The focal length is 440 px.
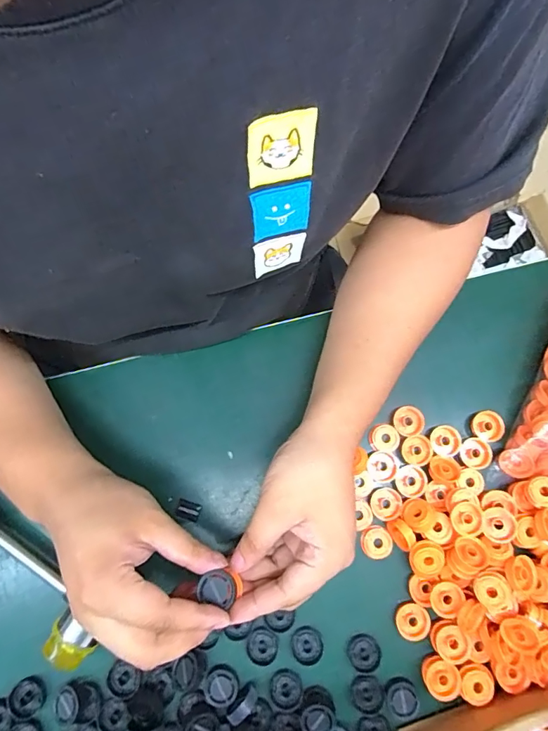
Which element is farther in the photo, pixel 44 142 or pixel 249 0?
pixel 44 142

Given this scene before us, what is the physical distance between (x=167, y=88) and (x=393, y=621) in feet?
1.264

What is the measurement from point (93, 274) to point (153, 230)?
0.049m

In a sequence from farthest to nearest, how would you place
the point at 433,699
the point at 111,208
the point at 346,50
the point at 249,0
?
the point at 433,699 → the point at 111,208 → the point at 346,50 → the point at 249,0

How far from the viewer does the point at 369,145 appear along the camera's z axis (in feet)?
0.795

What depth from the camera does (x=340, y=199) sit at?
276mm

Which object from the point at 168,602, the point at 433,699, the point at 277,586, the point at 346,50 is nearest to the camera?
the point at 346,50

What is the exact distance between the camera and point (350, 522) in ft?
0.934

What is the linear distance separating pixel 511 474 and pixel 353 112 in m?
0.304

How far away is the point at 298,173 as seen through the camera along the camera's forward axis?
0.240 metres

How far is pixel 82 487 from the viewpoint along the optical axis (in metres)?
0.283

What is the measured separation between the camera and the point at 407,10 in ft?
0.604

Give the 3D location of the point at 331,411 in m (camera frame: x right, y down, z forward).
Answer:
(0.041, 0.032, 0.308)

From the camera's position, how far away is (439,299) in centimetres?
34.5

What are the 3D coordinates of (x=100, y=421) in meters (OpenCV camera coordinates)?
(-0.147, 0.048, 0.373)

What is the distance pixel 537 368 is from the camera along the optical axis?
386mm

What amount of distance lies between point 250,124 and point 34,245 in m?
0.132

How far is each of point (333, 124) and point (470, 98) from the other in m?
0.082

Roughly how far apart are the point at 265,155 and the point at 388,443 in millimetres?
249

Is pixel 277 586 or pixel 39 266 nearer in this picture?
pixel 39 266

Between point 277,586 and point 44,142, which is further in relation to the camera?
point 277,586

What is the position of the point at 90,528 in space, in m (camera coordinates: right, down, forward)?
(-0.111, 0.098, 0.265)

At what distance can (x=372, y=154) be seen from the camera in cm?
25.1
